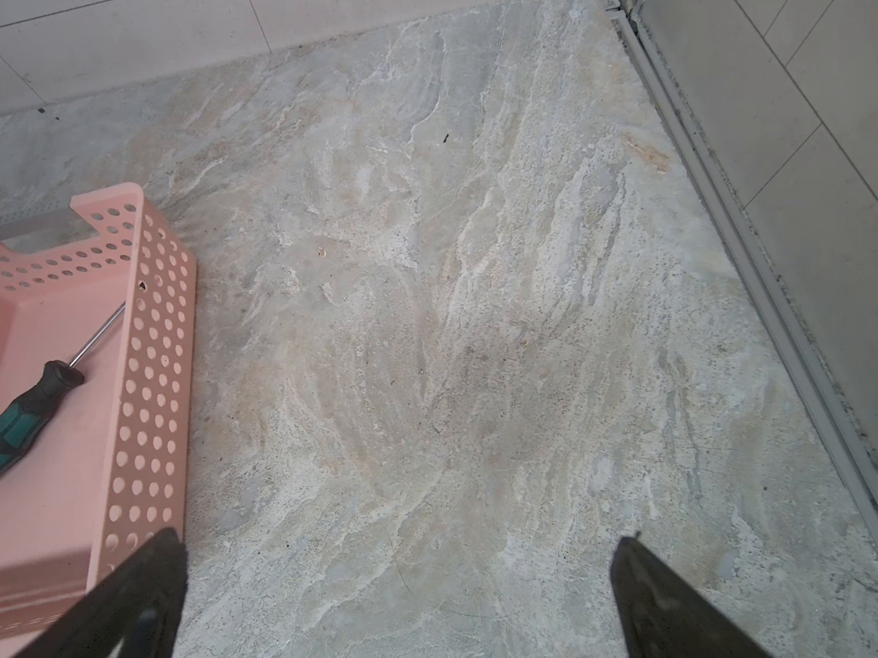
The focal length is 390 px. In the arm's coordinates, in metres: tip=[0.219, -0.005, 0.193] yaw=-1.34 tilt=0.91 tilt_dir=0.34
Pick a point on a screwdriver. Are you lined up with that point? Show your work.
Screwdriver: at (3, 440)
Going straight down, the gripper lands at: (449, 535)
Gap right in the image: about -0.353 m
Gap up in the image: about 0.066 m
Image right, in the arm's axes = (cos(yaw), sin(yaw)) = (cos(-1.34), sin(-1.34)) = (0.229, -0.973)
Image up, in the arm's axes = (-sin(yaw), cos(yaw)) = (0.973, 0.229)
Move = gap right * image right + gap up * image up = -0.353 * (0.229, -0.973) + 0.066 * (0.973, 0.229) = (-0.017, 0.359) m
Goal = tip + move = (0.219, -0.005) + (-0.017, 0.359) = (0.202, 0.354) m
Distance to move = sqrt((-0.017)^2 + 0.359^2) = 0.359 m
Lined up (within 0.02 m)? 0.359 >= 0.02, so no
